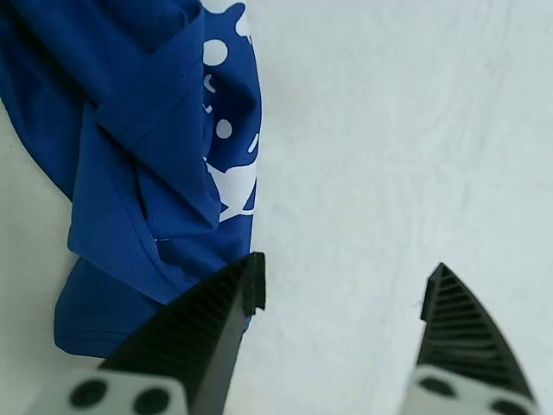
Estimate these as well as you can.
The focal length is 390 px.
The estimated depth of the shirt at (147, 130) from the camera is 142mm.
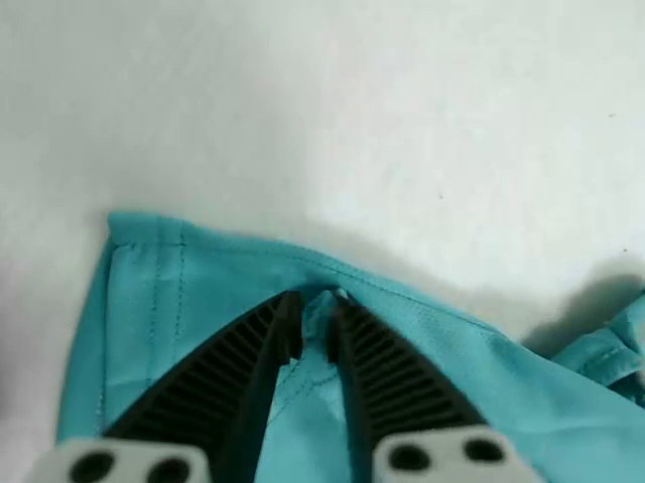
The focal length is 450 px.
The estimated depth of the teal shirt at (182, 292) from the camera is 145mm.
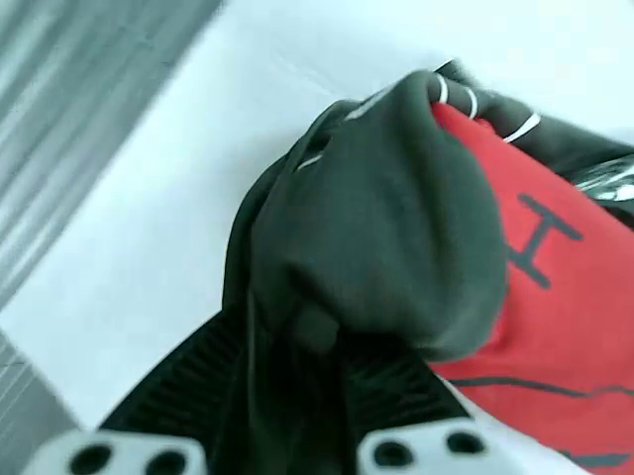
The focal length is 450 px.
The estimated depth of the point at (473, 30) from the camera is 273mm.
